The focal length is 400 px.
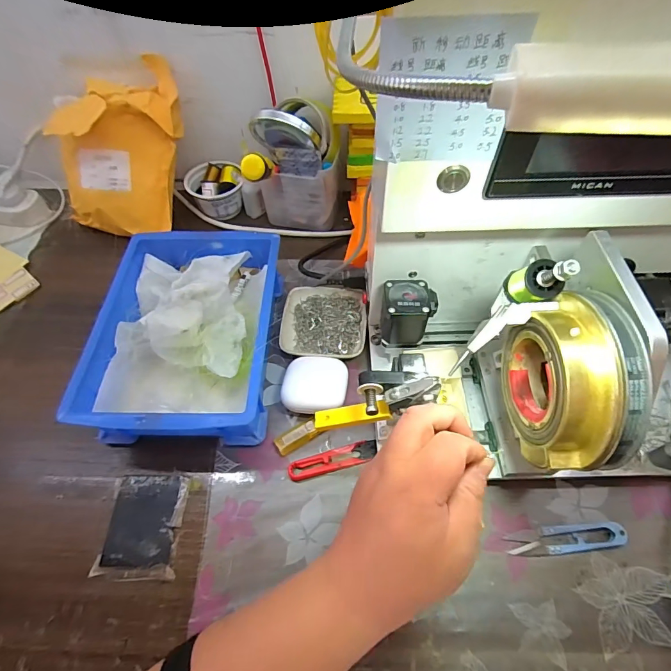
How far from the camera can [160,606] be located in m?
0.342

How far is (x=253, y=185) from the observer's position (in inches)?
22.06

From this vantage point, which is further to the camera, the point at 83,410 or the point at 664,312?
the point at 83,410

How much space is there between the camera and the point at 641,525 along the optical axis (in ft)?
1.209

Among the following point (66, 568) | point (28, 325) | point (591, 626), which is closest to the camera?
point (591, 626)

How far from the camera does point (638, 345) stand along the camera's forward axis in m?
0.232

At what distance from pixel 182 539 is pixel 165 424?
110 mm

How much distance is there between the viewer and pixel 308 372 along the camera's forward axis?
43.2 centimetres

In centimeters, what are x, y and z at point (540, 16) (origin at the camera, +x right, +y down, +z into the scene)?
(9.8, -15.2, 19.2)

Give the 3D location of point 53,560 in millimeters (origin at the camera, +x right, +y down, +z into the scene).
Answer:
(-255, 204, 364)

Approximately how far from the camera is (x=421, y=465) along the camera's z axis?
21.9 centimetres

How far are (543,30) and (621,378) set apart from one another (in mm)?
185

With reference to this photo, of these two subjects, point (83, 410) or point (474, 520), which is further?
point (83, 410)

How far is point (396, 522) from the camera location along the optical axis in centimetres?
21.5

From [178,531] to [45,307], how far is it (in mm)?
359

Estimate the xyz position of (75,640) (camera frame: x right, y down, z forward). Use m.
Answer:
(-0.213, 0.250, 0.329)

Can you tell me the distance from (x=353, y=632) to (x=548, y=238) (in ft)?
1.089

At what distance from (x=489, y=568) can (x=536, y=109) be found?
364 mm

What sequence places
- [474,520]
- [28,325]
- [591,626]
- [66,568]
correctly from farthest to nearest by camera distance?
1. [28,325]
2. [66,568]
3. [591,626]
4. [474,520]

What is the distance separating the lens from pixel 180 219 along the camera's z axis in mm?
608

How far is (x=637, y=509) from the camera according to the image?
1.231 ft

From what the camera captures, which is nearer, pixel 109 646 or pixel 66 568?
pixel 109 646

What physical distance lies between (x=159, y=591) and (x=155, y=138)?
1.683 feet
